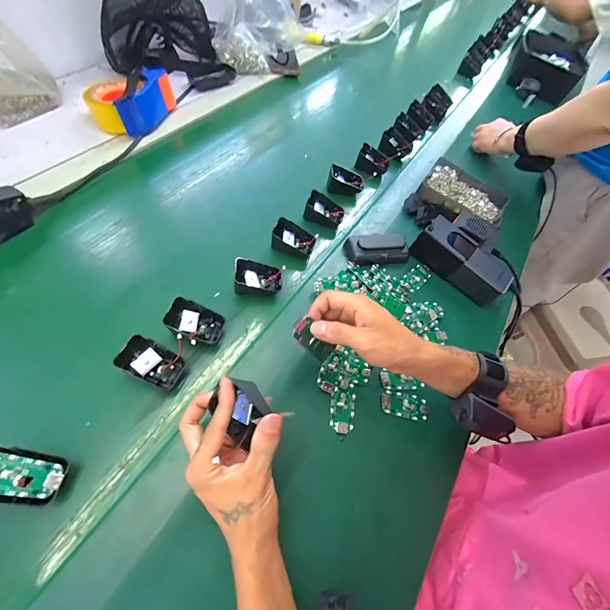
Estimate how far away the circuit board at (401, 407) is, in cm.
41.1
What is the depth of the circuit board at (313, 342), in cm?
34.3
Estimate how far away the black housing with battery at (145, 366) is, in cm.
36.9
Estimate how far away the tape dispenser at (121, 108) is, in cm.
59.6
